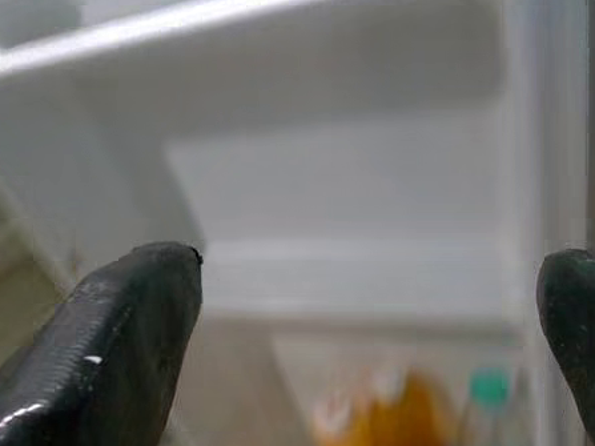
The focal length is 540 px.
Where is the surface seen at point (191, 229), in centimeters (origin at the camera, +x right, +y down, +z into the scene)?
(-8.1, 0.5, 41.9)

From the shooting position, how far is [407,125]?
30.4 centimetres

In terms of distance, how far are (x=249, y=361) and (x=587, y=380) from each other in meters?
0.469

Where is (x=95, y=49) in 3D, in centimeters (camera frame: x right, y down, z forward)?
(-11.1, -9.5, 30.5)

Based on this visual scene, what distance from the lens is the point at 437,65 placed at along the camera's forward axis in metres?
0.273

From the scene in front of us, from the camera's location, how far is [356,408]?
501mm

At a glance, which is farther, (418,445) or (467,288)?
(418,445)

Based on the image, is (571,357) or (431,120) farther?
(431,120)

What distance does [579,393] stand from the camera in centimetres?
8.4

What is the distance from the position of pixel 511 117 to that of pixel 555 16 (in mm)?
72

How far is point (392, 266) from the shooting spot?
0.350m

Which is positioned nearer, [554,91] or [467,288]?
[554,91]

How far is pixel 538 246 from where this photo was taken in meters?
0.285

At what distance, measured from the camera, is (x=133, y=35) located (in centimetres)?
29.1

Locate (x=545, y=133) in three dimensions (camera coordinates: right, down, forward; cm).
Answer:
(11.6, -4.2, 24.5)

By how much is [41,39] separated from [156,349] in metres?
0.281

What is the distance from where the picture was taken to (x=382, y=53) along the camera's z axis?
0.918 ft

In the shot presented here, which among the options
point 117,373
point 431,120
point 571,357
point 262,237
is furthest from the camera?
point 262,237

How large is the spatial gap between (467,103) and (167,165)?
0.213 metres

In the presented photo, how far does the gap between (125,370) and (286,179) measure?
0.980ft

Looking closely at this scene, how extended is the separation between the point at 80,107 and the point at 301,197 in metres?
0.156

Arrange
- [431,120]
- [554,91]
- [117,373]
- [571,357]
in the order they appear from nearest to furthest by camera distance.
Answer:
[117,373]
[571,357]
[554,91]
[431,120]

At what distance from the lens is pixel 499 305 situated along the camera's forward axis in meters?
0.300
